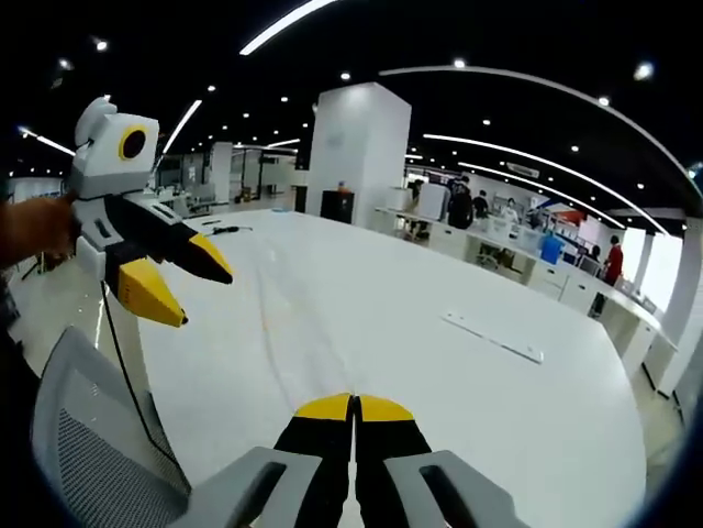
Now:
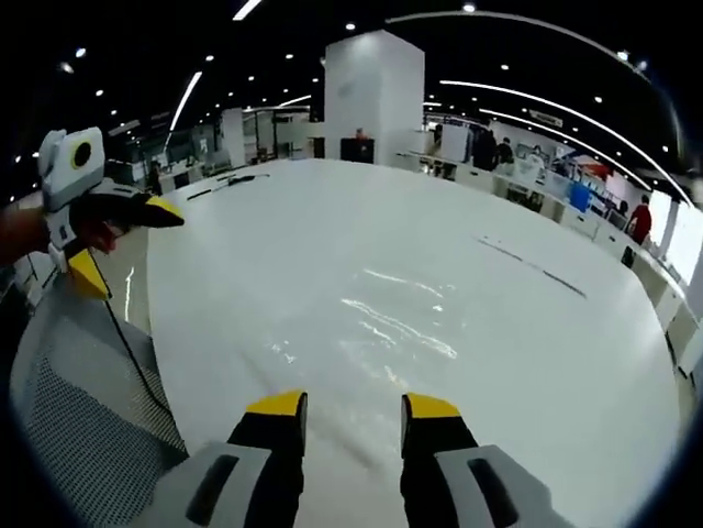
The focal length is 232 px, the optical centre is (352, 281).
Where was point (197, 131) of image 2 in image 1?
[187, 159]
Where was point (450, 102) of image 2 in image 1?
[431, 155]
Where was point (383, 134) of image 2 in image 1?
[364, 189]
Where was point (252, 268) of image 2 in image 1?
[240, 341]
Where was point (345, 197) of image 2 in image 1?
[324, 266]
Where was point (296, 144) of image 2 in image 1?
[279, 187]
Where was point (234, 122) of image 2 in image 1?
[223, 156]
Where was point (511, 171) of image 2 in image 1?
[485, 227]
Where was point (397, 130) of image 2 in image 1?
[377, 185]
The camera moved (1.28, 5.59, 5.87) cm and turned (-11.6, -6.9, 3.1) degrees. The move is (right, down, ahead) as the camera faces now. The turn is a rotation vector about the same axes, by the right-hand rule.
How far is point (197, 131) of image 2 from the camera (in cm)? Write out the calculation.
Same point in image 1: (187, 159)
Lens distortion: too large to triangulate
Depth ~ 389.6 cm
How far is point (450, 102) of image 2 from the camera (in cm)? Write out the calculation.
Same point in image 1: (431, 155)
Lens distortion: too large to triangulate
Depth ~ 415.4 cm
